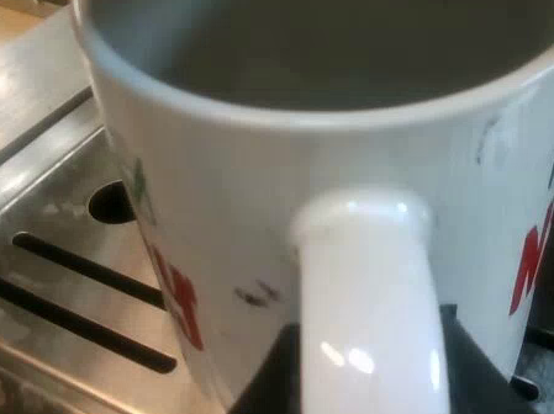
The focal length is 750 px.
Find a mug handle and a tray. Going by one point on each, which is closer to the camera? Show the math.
Mug handle: at (368, 317), depth ≈ 9.1 cm
Tray: at (53, 292), depth ≈ 20.3 cm
Comparison: 9.1 < 20.3
Answer: mug handle
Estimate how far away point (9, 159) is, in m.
0.249
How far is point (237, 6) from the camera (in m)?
0.164
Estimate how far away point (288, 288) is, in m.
0.120
